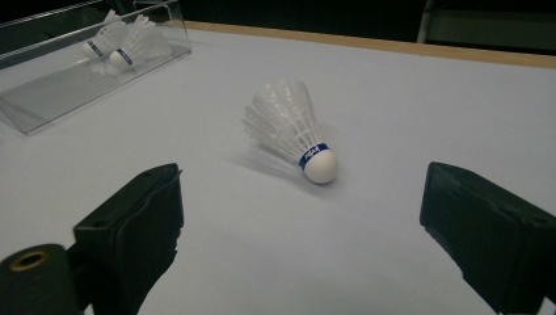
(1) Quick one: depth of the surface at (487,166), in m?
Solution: approximately 0.214m
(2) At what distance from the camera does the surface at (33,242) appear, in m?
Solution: approximately 0.194m
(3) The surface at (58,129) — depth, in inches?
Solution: approximately 12.0in
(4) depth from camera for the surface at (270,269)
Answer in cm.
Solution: approximately 16.6cm
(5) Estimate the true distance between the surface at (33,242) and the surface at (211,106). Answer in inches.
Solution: approximately 7.5in
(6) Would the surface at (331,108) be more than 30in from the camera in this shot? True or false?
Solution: false
